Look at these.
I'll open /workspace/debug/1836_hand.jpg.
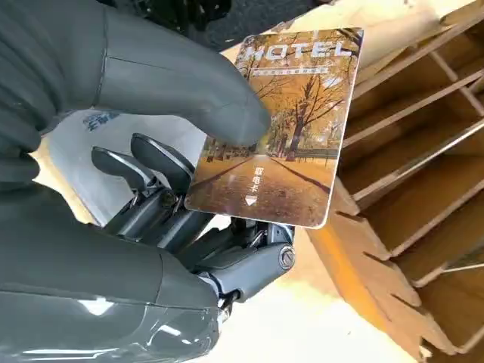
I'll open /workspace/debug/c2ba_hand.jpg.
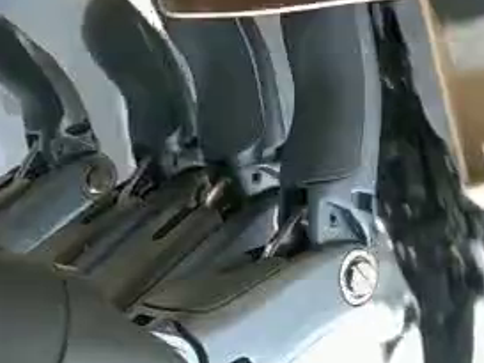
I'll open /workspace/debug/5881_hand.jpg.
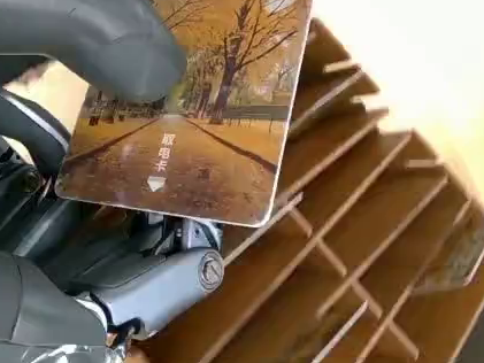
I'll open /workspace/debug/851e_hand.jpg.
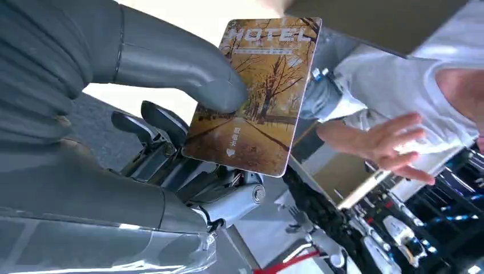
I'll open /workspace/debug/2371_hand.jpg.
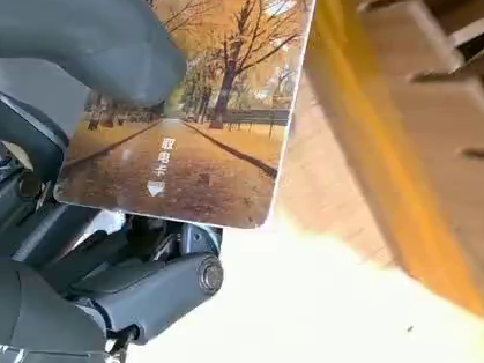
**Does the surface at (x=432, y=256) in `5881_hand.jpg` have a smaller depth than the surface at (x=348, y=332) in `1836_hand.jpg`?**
yes

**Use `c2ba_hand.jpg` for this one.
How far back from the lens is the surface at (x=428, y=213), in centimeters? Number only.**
201.7

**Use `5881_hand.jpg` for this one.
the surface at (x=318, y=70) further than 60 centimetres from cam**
no

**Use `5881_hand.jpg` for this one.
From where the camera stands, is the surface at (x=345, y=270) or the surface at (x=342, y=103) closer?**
surface at (x=345, y=270)

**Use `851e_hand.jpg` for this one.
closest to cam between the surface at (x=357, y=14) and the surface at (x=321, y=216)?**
surface at (x=357, y=14)

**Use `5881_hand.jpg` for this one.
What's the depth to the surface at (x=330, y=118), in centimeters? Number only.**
32.6

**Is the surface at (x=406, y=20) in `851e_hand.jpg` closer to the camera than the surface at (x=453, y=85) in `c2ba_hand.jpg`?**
yes

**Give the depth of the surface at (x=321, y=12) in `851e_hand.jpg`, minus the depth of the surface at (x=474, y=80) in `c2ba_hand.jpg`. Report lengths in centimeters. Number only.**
-231.2

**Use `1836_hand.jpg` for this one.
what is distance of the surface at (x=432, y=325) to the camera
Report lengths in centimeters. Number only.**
16.2

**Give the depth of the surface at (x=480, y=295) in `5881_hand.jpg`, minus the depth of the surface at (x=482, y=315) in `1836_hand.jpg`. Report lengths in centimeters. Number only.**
12.3

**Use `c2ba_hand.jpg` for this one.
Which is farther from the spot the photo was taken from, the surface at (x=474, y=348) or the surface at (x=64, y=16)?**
surface at (x=474, y=348)

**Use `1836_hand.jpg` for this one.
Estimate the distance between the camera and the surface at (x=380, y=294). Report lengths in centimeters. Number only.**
20.8

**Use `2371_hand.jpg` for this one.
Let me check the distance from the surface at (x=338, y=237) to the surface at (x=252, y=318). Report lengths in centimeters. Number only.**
6.9

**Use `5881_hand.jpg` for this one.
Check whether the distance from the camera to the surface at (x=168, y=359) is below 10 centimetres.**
no

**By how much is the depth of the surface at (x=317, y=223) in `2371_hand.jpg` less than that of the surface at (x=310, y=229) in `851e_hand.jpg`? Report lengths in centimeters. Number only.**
143.6

